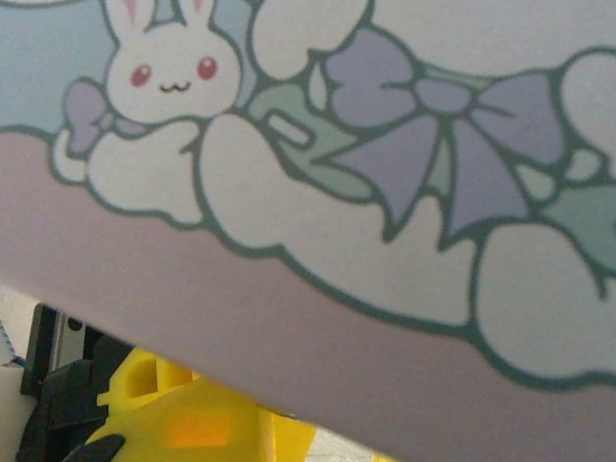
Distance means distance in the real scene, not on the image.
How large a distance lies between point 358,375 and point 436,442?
0.48 inches

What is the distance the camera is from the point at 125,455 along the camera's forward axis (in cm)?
5.9

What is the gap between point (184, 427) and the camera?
0.213 feet

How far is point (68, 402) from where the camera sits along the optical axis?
0.142 metres

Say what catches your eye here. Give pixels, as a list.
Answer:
- box (354,174)

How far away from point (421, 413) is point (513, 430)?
0.036ft

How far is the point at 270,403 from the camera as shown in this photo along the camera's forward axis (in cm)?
6.2

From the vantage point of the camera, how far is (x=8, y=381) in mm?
142

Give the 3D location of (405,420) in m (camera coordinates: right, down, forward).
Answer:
(0.012, 0.024, 0.056)

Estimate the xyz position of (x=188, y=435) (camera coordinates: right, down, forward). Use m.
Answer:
(-0.017, 0.029, 0.063)

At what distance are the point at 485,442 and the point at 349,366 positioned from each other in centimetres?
1.9

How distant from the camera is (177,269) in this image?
68mm

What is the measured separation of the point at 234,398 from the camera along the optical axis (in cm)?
6.8

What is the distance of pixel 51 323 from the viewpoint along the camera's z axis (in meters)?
0.168
